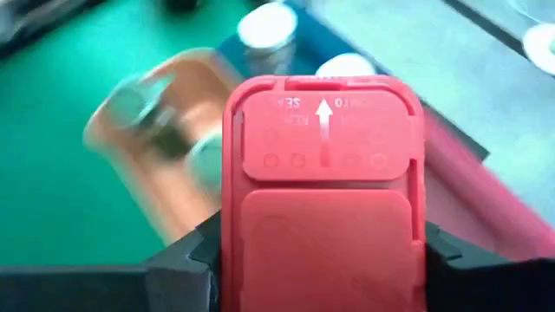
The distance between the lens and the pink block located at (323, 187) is 7 cm.
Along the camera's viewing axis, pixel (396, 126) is 7 cm out.
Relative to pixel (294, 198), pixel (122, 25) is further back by 34 cm.
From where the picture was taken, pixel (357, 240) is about 6 cm away.
